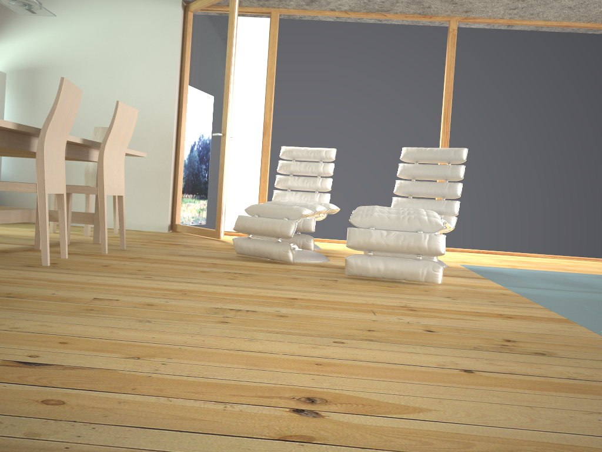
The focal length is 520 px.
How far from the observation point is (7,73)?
5585mm

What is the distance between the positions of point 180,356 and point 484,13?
16.5 ft

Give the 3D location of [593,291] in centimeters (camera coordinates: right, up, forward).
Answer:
(182, -50, 324)

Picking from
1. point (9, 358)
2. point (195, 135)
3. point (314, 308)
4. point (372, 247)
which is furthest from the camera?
point (195, 135)

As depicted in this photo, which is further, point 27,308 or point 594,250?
point 594,250

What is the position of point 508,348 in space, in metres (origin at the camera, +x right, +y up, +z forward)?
(0.69, -0.46, 1.74)

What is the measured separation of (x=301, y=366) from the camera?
4.64 feet

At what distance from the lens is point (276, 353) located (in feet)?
4.97

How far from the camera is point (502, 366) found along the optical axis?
154 cm

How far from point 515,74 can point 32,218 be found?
15.6ft

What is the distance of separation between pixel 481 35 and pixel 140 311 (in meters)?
4.84

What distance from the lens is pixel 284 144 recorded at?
5586 mm

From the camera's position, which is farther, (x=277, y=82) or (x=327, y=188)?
(x=277, y=82)

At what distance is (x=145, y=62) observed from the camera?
5.50 m

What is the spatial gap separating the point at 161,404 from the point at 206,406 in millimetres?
95

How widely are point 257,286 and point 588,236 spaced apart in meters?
4.28

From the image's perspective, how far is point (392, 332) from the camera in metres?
1.85

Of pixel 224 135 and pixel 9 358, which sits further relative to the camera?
pixel 224 135

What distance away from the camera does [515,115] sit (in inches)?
215

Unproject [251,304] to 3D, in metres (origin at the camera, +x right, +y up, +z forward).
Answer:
(-0.21, -0.39, 2.17)

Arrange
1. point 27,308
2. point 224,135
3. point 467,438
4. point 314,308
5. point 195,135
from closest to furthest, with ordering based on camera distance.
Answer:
point 467,438 → point 27,308 → point 314,308 → point 224,135 → point 195,135

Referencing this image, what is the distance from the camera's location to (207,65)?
5.23m

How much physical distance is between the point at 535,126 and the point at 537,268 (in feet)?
5.93
